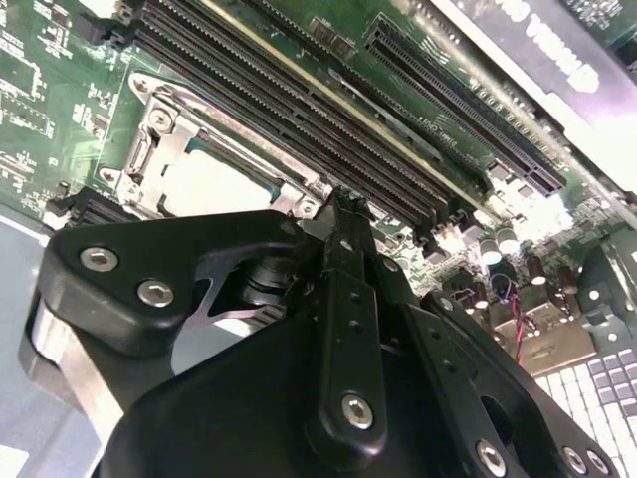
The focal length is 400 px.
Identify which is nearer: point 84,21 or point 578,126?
point 578,126

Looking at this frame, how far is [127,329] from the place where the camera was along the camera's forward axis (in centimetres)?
6.6

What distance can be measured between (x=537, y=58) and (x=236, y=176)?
0.406 ft

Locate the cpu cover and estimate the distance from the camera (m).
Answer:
(149, 138), 0.161 m

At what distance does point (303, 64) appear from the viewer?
0.133 meters

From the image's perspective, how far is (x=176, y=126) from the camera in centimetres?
15.4

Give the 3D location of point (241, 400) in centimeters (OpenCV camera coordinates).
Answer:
(-1.2, 2.6, 6.3)

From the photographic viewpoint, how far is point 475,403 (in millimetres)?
75

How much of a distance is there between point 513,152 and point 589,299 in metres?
0.090

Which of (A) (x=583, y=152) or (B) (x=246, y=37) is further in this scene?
(B) (x=246, y=37)

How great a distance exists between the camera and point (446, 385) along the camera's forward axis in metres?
0.075

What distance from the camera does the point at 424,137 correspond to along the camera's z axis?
148 millimetres

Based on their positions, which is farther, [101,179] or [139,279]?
[101,179]

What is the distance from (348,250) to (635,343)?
0.425ft

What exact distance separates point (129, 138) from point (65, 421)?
13.2 centimetres

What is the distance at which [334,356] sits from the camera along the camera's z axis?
0.071m

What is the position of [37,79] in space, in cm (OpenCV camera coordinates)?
(-11.1, -6.3, 15.6)

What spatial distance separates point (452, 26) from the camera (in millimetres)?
60
